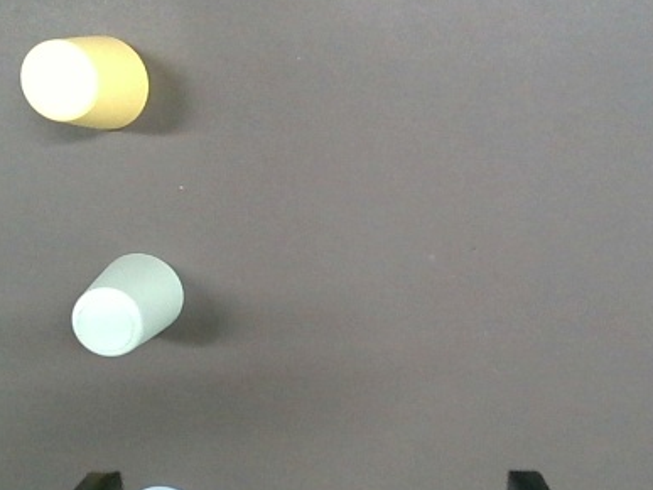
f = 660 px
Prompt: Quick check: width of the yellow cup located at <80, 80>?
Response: 0.064 metres.

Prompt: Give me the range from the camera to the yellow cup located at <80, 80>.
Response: 0.464 metres.

